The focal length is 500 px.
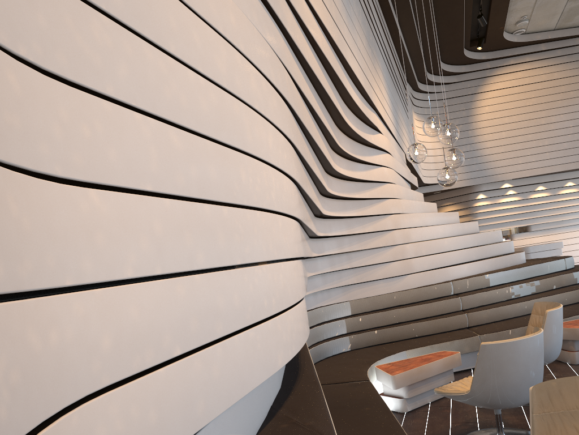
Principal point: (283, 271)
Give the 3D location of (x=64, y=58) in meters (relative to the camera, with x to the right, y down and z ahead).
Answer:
(-0.38, -0.37, 0.87)

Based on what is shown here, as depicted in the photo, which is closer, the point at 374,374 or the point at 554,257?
the point at 374,374

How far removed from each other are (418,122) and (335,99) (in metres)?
9.83

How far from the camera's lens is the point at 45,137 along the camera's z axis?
795mm

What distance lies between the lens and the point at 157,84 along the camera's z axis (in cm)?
115

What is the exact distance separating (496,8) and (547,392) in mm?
10587

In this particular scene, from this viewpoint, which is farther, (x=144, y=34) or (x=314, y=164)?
(x=314, y=164)

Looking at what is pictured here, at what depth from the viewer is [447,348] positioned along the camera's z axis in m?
5.20

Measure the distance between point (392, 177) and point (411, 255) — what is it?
3.11 ft

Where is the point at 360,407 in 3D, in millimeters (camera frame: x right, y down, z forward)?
(526, 930, 3417)

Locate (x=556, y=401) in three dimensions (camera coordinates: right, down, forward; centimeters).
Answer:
(116, 55, 212)

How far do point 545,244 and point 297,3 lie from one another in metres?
12.4

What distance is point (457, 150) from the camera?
4144 millimetres

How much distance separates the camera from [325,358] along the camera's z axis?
5208 mm

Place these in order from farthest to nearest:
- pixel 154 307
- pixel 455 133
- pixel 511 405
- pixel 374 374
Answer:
pixel 374 374, pixel 455 133, pixel 511 405, pixel 154 307

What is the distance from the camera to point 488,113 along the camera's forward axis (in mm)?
12972

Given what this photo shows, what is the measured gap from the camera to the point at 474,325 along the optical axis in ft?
18.9

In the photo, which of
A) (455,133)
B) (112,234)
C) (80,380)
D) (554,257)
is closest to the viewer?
(80,380)

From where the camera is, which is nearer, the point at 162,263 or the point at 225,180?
the point at 162,263

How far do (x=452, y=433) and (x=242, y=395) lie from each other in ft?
9.34

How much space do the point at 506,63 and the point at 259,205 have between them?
13.5 m

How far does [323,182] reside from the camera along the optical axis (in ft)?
12.7

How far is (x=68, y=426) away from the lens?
75 centimetres
